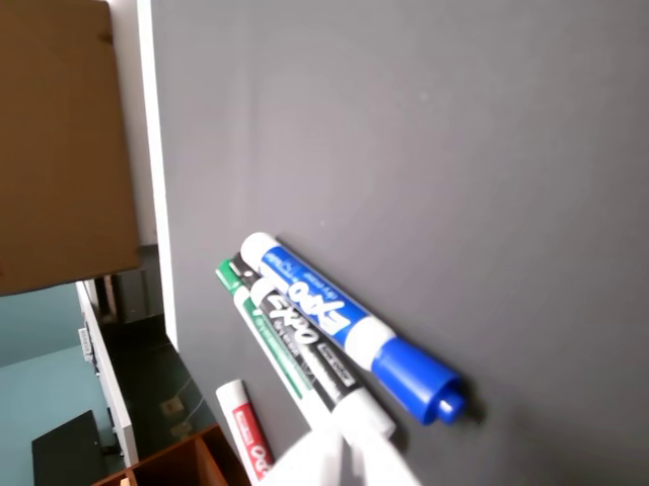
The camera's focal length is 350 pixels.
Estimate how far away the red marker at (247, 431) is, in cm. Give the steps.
Physical span ~ 1.7 cm
Edges: (233, 437), (258, 427)
Span in pixels = sqrt((258 - 233)**2 + (437 - 427)**2) = 27 px
Distance from the camera = focal length * physical span / span in pixels = 350 * 1.7 / 27 = 22.0 cm
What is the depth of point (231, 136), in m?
0.203
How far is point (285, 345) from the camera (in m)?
0.156
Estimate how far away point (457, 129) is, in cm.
9.6
